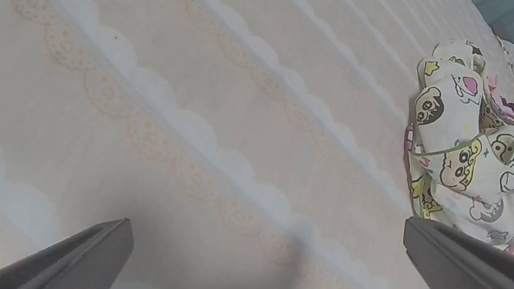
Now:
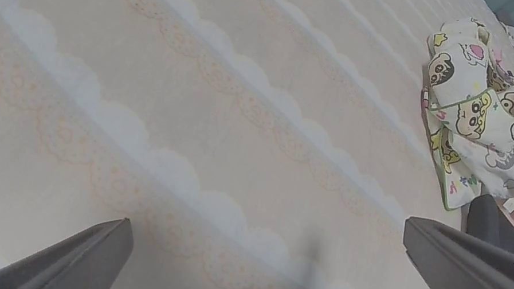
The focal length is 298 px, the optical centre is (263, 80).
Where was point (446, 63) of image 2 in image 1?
[435, 100]
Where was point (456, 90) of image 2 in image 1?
[444, 133]
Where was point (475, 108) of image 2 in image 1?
[463, 157]
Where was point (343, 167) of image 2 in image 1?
[302, 236]
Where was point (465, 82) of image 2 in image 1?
[454, 124]
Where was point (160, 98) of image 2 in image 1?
[76, 175]
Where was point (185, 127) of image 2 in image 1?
[104, 209]
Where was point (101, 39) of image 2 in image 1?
[10, 102]
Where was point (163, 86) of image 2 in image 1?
[80, 158]
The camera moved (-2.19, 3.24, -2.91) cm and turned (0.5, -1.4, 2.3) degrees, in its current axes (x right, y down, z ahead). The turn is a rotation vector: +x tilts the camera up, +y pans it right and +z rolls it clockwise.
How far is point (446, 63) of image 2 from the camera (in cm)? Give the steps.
Same point in image 1: (435, 100)
Lens distortion: too large to triangulate
Estimated depth ≈ 28.7 cm
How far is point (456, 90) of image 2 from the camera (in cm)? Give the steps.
Same point in image 1: (444, 133)
Lens distortion: too large to triangulate
Estimated depth ≈ 25.7 cm
